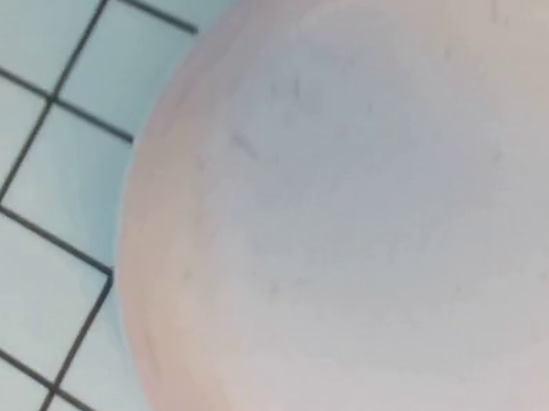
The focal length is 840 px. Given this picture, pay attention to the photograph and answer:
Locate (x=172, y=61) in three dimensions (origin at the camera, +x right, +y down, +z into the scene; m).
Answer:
(-0.033, -0.046, 0.273)

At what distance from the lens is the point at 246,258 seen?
27.0 centimetres

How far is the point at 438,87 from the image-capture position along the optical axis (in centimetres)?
25.3

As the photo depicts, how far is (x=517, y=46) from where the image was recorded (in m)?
0.247

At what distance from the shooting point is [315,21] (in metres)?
0.264

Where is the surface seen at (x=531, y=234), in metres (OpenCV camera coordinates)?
(0.075, 0.009, 0.243)

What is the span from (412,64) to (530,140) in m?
0.042

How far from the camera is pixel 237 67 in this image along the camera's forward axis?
26.8cm

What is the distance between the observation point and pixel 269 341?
0.873ft

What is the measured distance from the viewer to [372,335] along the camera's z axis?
0.256m

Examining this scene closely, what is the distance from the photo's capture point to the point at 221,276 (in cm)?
27.1

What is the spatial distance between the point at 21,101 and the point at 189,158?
6.8cm

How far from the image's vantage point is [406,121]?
10.09 inches

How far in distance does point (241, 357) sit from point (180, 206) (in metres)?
0.053

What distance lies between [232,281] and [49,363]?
0.073 meters

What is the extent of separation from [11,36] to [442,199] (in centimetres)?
15.9

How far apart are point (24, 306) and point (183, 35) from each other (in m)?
0.109

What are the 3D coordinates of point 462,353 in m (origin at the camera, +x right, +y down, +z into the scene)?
(0.056, 0.044, 0.248)
